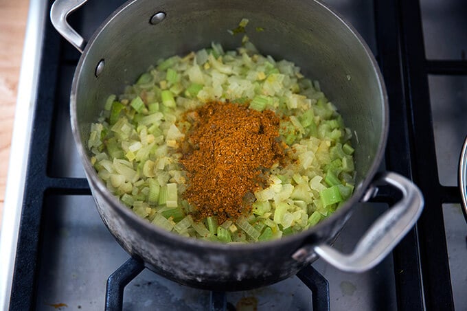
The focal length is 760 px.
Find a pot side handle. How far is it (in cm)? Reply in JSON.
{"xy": [376, 232], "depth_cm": 57.1}
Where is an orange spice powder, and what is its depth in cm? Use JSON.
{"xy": [228, 158], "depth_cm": 68.8}
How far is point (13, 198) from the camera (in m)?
0.691
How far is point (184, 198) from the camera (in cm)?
69.7
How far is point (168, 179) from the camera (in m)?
0.710
